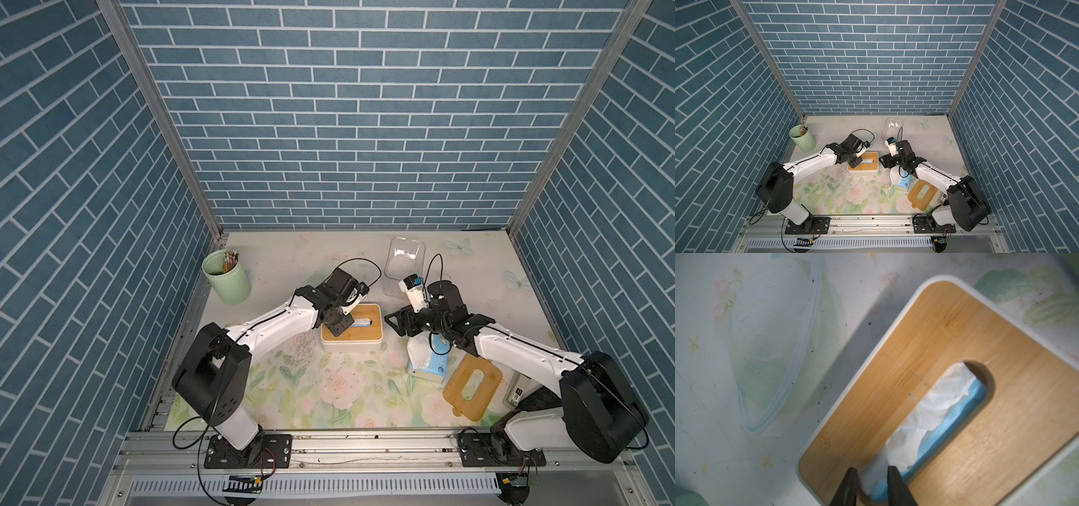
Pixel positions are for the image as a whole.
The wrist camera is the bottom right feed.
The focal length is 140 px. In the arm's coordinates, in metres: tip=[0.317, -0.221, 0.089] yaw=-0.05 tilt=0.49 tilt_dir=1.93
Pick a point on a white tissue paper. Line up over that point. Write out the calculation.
White tissue paper: pixel (927, 410)
Spot straight below the gripper: (873, 465)
Offset right in the picture: about 0.035 m
Offset up in the picture: about 0.037 m
Picture right, in the arm's axes = (cos(yaw), sin(yaw)) = (cos(-0.05), sin(-0.05)) = (0.999, -0.050)
Picture up, in the arm's axes = (-sin(yaw), cos(yaw)) = (0.050, 0.999)
Move = offset right * picture right + offset up * picture up = 0.035 * (0.999, -0.050) + 0.037 * (0.050, 0.999) = (0.037, 0.035) m
Goal = tip + move = (0.317, -0.221) + (0.037, 0.035) = (0.354, -0.186) m
Distance to move = sqrt(0.037^2 + 0.035^2) = 0.051 m
Already lined up (within 0.02 m)? 0.051 >= 0.02, so no
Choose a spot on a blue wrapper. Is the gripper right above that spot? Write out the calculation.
Blue wrapper: pixel (959, 410)
Spot straight below the gripper: (873, 465)
Offset right in the picture: about 0.055 m
Offset up in the picture: about 0.037 m
Picture right, in the arm's axes = (cos(yaw), sin(yaw)) = (cos(-0.05), sin(-0.05)) = (0.999, -0.050)
Picture up, in the arm's axes = (-sin(yaw), cos(yaw)) = (0.050, 0.999)
Move = offset right * picture right + offset up * picture up = 0.055 * (0.999, -0.050) + 0.037 * (0.050, 0.999) = (0.057, 0.034) m
Goal = tip + move = (0.317, -0.221) + (0.057, 0.034) = (0.374, -0.187) m
Distance to move = sqrt(0.057^2 + 0.034^2) = 0.066 m
Lined up (within 0.02 m)? 0.066 >= 0.02, so no
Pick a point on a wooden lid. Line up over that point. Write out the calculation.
Wooden lid: pixel (937, 329)
Spot straight below the gripper: (873, 465)
Offset right in the picture: about 0.042 m
Offset up in the picture: about 0.086 m
Picture right, in the arm's axes = (cos(yaw), sin(yaw)) = (cos(-0.05), sin(-0.05)) = (0.999, -0.050)
Picture up, in the arm's axes = (-sin(yaw), cos(yaw)) = (0.050, 0.999)
Move = offset right * picture right + offset up * picture up = 0.042 * (0.999, -0.050) + 0.086 * (0.050, 0.999) = (0.046, 0.084) m
Goal = tip + move = (0.317, -0.221) + (0.046, 0.084) = (0.363, -0.137) m
Distance to move = sqrt(0.046^2 + 0.084^2) = 0.096 m
Already lined up (within 0.02 m)? 0.096 >= 0.02, so no
